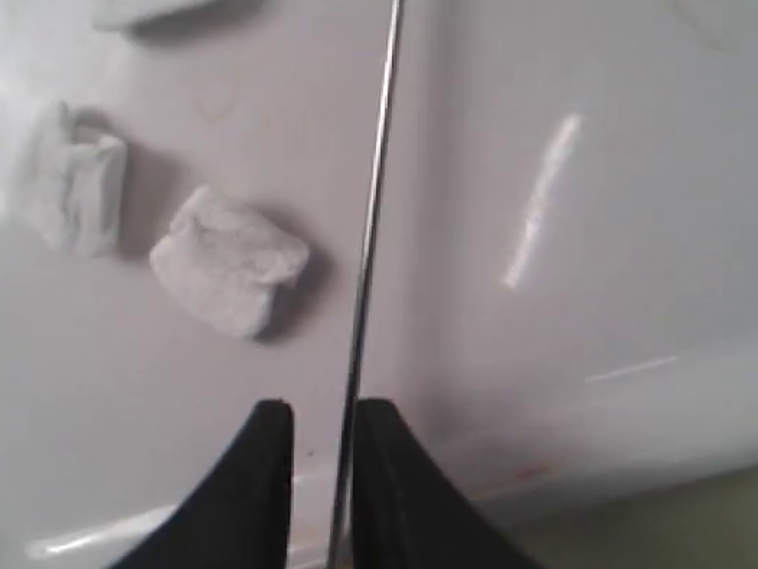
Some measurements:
(1) In the tool frame, where vertically is the small white soft chunk at (222, 260) compared with the gripper's line of pointing? Answer in m.
Solution: You need 0.024 m up.
(2) gripper to the white glossy plastic tray at (581, 339) move?? left right up down fwd back
Answer in m.
Solution: To get to the white glossy plastic tray at (581, 339): 0.049 m to the right, 0.011 m up and 0.019 m forward.
(3) How far forward along the tool axis does the small white soft chunk at (222, 260) sit relative to the gripper's fingertips? Answer in m.
Solution: I'd say 0.028 m.
(4) Give the along-axis distance from the fingertip plane to the thin grey metal skewer at (382, 151). Answer in m.
Solution: About 0.035 m along the axis.
(5) From the camera's perspective on the wrist, up or down to point at the thin grey metal skewer at (382, 151)?
Solution: In the picture, up.
(6) Should the TCP slide left or right to align with the thin grey metal skewer at (382, 151)?
Solution: The thin grey metal skewer at (382, 151)? right.
(7) What lateral offset separates the small white soft chunk at (222, 260) from the gripper's fingertips? Answer in m.
Solution: From here, 0.020 m to the left.
